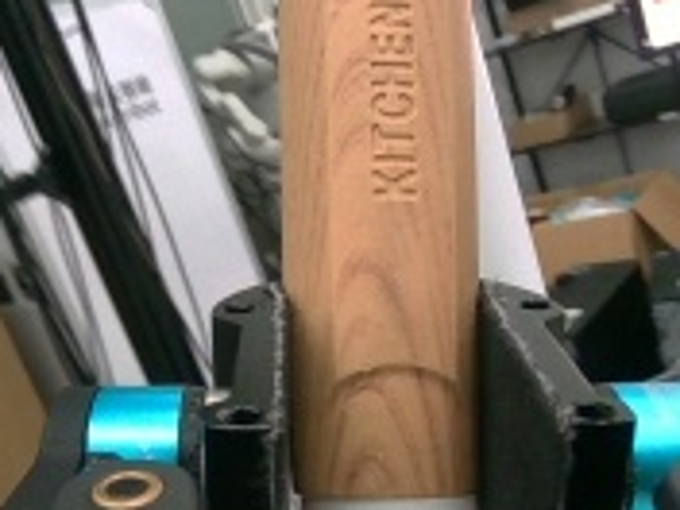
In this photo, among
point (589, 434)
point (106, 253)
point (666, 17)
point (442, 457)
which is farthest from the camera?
point (666, 17)

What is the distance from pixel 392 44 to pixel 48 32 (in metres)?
1.371

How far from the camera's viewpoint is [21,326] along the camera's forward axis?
2.089 metres

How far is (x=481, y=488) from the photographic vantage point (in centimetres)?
9.6

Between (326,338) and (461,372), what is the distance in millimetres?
16

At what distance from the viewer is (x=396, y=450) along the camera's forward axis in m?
0.094

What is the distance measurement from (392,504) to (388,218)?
0.032m

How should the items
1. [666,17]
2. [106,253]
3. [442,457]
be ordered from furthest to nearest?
[666,17], [106,253], [442,457]

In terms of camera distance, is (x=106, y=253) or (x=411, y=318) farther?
(x=106, y=253)

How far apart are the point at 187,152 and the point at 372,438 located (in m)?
2.506

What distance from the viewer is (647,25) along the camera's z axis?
1.606 metres

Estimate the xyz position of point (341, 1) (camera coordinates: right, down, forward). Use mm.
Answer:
(0, -30, 103)

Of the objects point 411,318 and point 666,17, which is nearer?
point 411,318

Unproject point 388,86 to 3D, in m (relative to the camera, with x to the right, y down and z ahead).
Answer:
(0.005, -0.019, 0.101)

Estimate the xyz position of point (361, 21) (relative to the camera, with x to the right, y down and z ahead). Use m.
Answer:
(0.002, -0.027, 0.102)

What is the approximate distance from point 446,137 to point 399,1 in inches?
0.68

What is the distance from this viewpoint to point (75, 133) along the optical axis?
1367 mm

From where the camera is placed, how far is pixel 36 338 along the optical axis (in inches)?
81.98

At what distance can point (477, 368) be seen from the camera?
0.322 ft

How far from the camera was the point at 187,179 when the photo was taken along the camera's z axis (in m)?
2.521

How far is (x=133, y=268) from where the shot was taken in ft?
4.636
